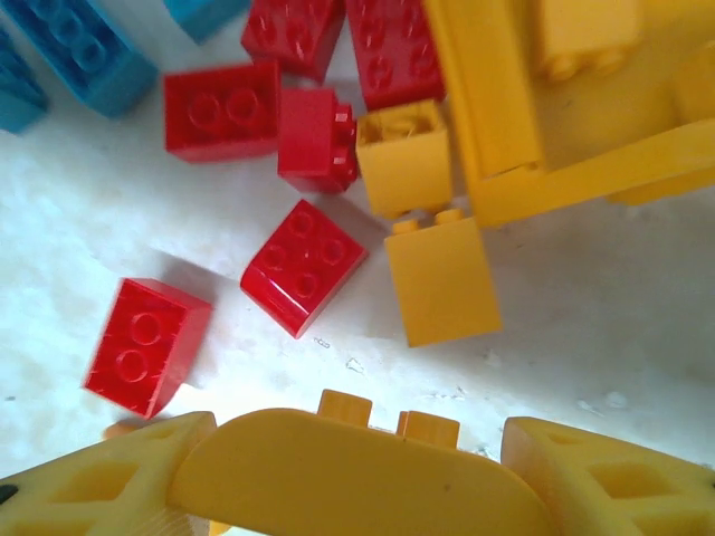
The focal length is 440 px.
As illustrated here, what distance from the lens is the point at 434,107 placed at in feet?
0.54

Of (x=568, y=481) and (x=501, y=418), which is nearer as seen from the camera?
(x=568, y=481)

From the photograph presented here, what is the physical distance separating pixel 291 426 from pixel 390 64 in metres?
0.14

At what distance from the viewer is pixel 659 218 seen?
6.53 inches

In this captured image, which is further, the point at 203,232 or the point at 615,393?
the point at 203,232

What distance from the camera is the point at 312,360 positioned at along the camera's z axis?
18.5cm

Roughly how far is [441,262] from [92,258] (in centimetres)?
16.1

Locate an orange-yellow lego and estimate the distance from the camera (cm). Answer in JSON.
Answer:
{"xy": [334, 452], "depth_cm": 7.2}

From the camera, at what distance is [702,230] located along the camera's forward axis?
0.536 ft

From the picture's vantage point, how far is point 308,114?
0.16m

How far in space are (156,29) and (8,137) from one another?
0.298 feet

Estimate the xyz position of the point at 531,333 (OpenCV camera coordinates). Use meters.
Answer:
(0.068, 0.024, 0.172)

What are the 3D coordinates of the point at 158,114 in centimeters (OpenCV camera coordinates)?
(-9.1, -7.2, 19.9)

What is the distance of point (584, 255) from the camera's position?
170mm

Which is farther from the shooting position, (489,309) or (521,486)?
(489,309)

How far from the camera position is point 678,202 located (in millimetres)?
165

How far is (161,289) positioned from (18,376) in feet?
0.32

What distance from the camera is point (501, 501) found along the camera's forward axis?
2.66 inches
